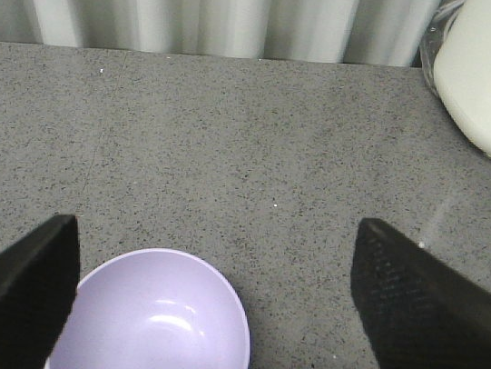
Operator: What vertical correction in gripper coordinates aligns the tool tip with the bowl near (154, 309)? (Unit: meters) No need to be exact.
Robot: 0.19 m down
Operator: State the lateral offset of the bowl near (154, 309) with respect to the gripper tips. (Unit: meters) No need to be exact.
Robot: 0.05 m to the left
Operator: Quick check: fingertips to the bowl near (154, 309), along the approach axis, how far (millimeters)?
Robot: 187 mm
